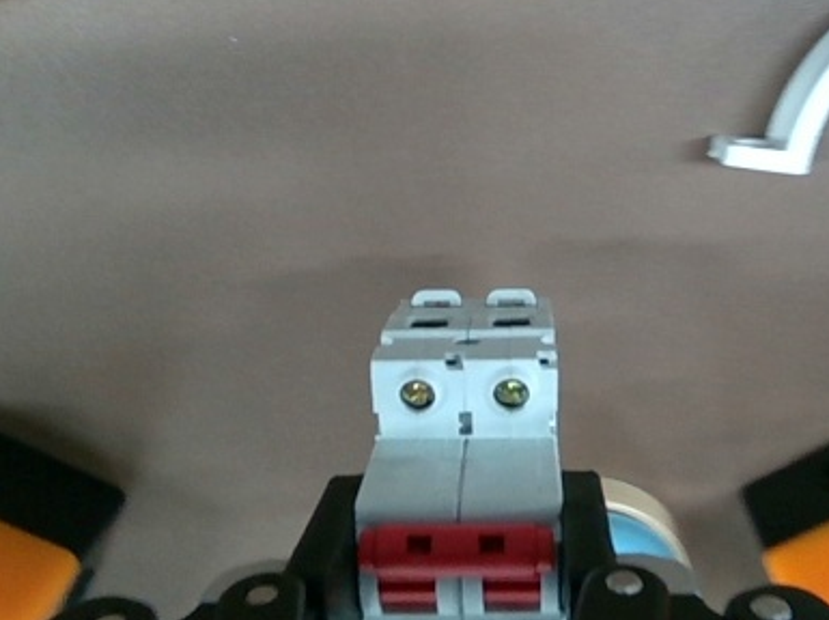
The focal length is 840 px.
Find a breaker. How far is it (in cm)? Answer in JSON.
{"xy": [457, 506], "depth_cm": 14.1}
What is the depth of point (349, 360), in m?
0.256
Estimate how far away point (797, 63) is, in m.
0.230
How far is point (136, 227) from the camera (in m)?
0.246
